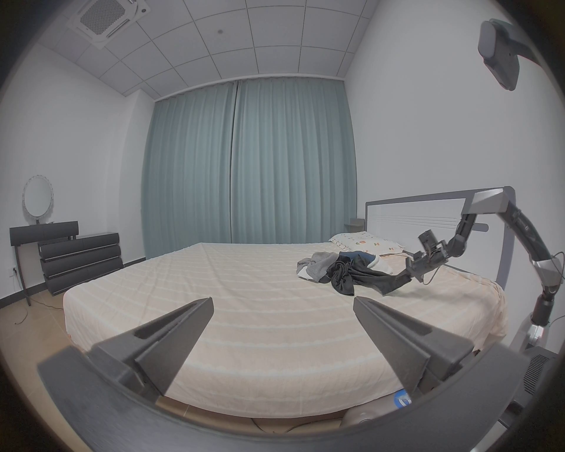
Relative to the camera, the surface at (241, 346) sits at a depth of 0.31 metres.
For the surface at (391, 227) versus the surface at (176, 217), closer to the camera is the surface at (391, 227).
From the camera's viewpoint, the farther of the surface at (270, 259) and the surface at (253, 196) is the surface at (253, 196).
The surface at (253, 172) is at a depth of 1.91 metres.
The distance from the camera to the surface at (333, 131) is 1.87 metres.
The distance from the surface at (176, 217) to the surface at (333, 131) is 2.56 metres.
